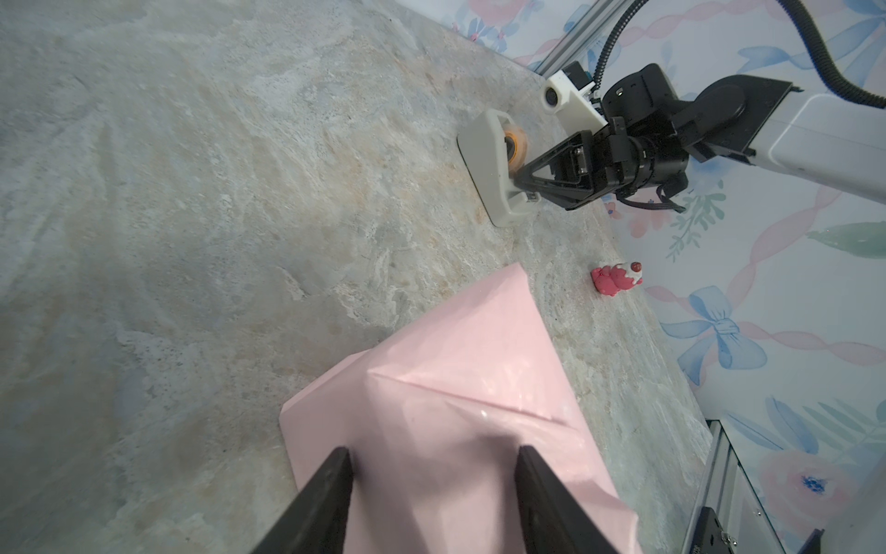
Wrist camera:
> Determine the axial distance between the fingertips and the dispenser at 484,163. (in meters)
0.31 m more.
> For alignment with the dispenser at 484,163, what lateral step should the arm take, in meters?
Looks like 0.06 m to the right.
